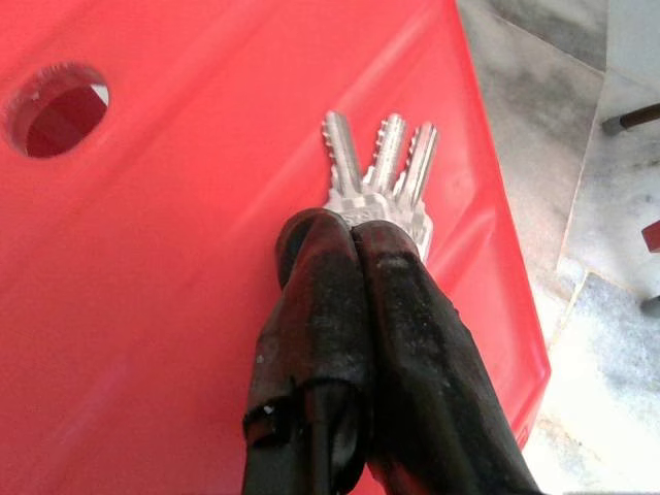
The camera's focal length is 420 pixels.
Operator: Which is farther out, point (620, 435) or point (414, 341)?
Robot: point (620, 435)
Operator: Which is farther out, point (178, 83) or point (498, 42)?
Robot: point (498, 42)
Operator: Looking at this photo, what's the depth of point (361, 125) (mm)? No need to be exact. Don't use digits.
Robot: one hundred twenty-five millimetres
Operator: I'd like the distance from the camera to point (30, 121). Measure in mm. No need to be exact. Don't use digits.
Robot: one hundred nineteen millimetres
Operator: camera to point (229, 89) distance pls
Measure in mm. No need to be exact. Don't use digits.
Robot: one hundred fifteen millimetres
